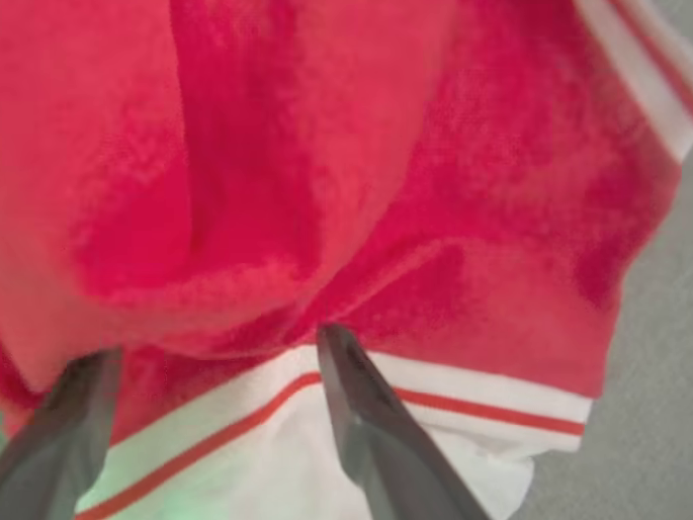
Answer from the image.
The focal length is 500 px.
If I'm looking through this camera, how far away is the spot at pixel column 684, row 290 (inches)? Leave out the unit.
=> 7.6
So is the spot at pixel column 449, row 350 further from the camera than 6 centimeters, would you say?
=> Yes.
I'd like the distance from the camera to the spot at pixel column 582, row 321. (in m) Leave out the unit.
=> 0.153
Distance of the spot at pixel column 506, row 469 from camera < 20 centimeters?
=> Yes.
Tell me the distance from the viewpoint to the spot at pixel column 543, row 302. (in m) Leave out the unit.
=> 0.148
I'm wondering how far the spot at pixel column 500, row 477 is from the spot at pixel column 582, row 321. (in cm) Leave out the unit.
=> 4.8
